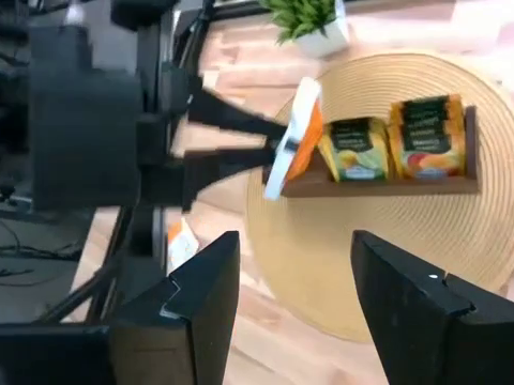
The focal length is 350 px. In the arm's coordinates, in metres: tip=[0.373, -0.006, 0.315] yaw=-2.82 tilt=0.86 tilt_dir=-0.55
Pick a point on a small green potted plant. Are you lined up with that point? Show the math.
Small green potted plant: at (310, 20)
Going straight down, the gripper lands at: (465, 270)
Error right in the image ≈ -0.121 m
Error up in the image ≈ 0.302 m
Image right, in the arm's axes = (cos(yaw), sin(yaw)) = (cos(-2.82), sin(-2.82)) = (-0.949, -0.316)
Image up, in the arm's axes = (-sin(yaw), cos(yaw)) = (0.316, -0.949)
Move = error right · image right + error up · image up = -0.121 · (-0.949, -0.316) + 0.302 · (0.316, -0.949) = (0.210, -0.248) m
Target = tip + move = (0.373, -0.006) + (0.210, -0.248) = (0.583, -0.254) m
Distance to move = √(0.210² + (-0.248)²) = 0.325 m
Lined up (within 0.02 m)? 0.325 ≥ 0.02, so no
